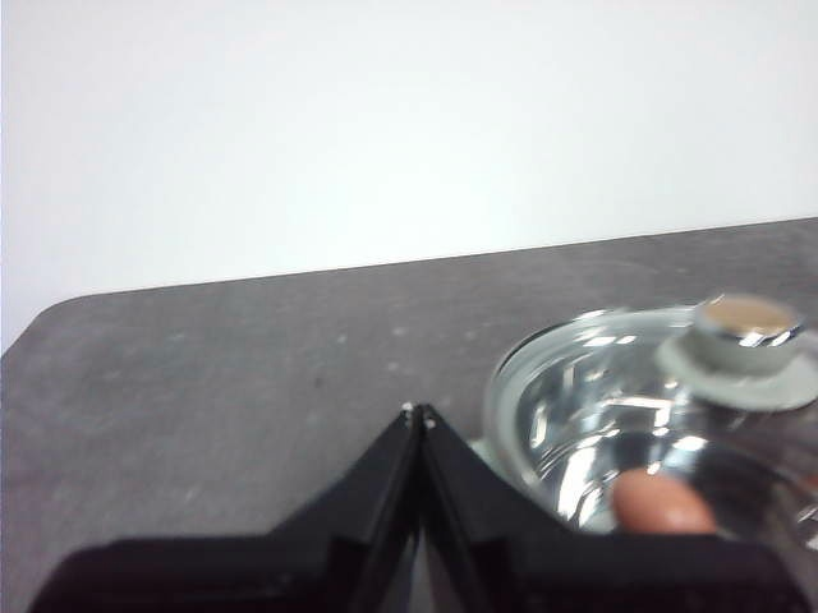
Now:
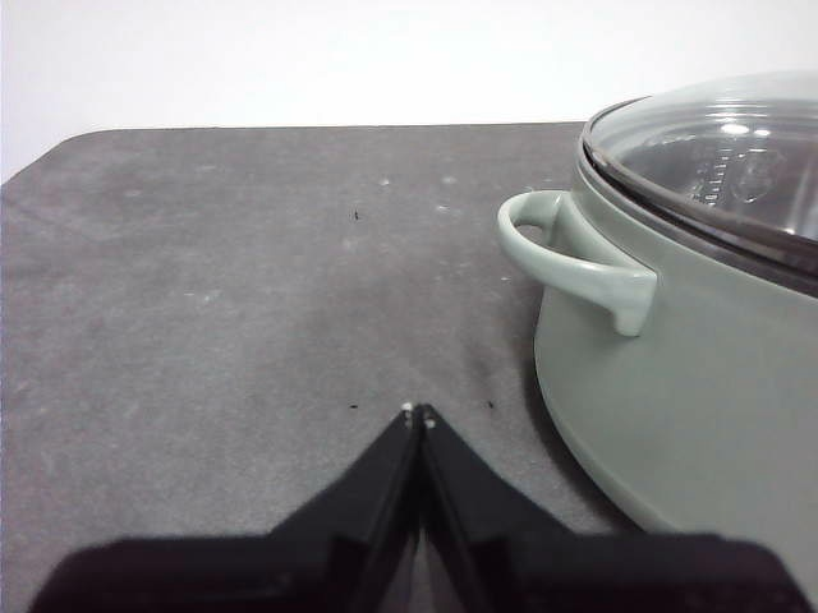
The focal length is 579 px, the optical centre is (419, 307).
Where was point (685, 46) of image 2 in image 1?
[597, 183]
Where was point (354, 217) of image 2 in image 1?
[316, 384]
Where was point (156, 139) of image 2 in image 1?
[128, 304]
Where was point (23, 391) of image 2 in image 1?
out of view
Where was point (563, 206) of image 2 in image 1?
hidden
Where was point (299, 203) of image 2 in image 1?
[266, 372]
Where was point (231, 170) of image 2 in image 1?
[201, 337]
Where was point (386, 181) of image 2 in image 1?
[343, 338]
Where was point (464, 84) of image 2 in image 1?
[408, 229]
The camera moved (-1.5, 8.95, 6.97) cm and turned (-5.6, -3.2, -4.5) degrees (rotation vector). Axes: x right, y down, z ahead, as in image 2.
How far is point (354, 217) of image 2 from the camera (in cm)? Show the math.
Match in image 1: (316, 384)
Lens distortion: small
Corrected for the turn = (316, 384) rotated by (5.6, 3.2, 4.5) degrees = (346, 320)
Parallax in y = 320 - 217 = 103 px
Pixels from centre = 320 - 307 = 13 px
Depth = (focal length * move down - pixels from centre * move ahead) / parallax = (579 * 8.95 - 13 * 6.97) / 103 = (5182.05 - 90.61) / 103 = 5091.44 / 103 = 49.4 cm
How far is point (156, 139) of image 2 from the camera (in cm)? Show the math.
Match in image 1: (128, 304)
Lens distortion: small
Corrected for the turn = (128, 304) rotated by (5.6, 3.2, 4.5) degrees = (169, 227)
Parallax in y = 227 - 139 = 88 px
Pixels from centre = 227 - 307 = -80 px
Depth = (focal length * move down - pixels from centre * move ahead) / parallax = (579 * 8.95 - (-80) * 6.97) / 88 = (5182.05 - (-557.6)) / 88 = 5739.65 / 88 = 65.2 cm
